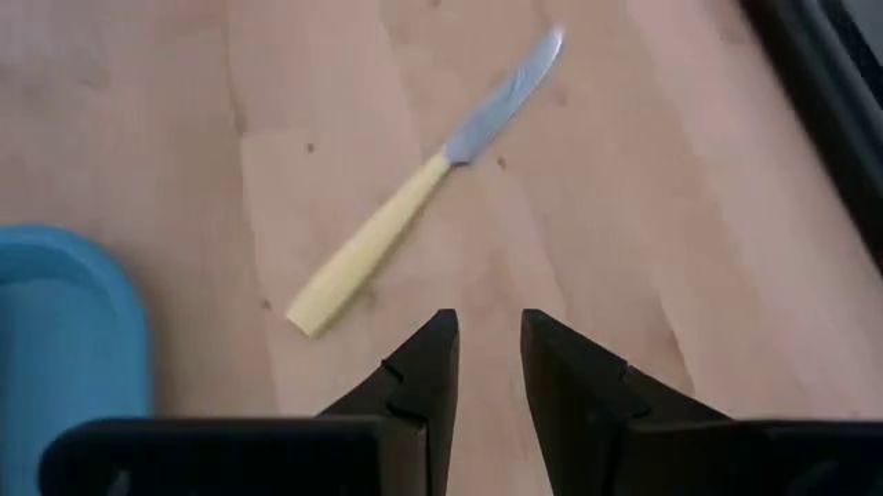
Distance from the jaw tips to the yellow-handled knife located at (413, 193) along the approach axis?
12.6 centimetres along the approach axis.
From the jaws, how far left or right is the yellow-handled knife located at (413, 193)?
Approximately 2.6 centimetres to the left.
